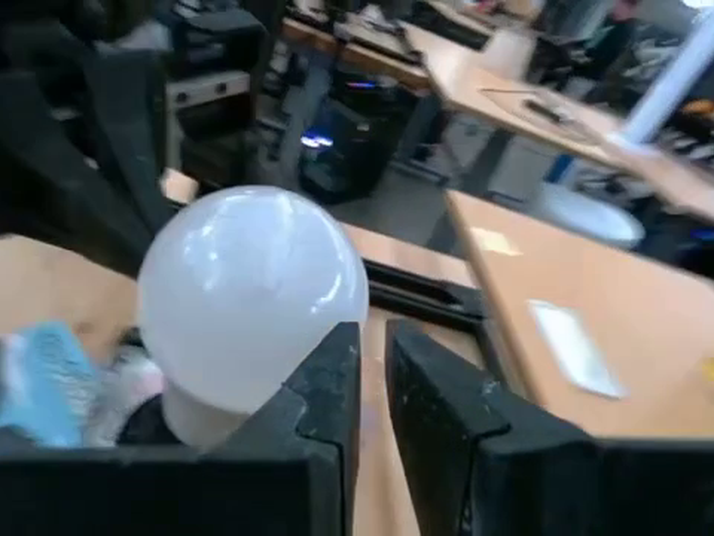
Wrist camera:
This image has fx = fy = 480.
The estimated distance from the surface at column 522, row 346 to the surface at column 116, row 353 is twenty inches.
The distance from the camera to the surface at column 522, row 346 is twenty-six inches.
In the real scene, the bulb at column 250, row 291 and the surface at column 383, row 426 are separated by fourteen inches, point to point.
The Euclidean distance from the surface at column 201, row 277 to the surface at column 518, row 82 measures ninety-nine inches.
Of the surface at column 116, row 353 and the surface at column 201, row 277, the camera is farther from the surface at column 116, row 353.
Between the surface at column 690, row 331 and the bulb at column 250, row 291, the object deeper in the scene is the surface at column 690, row 331.
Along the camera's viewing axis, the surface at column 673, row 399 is twenty-seven inches out.
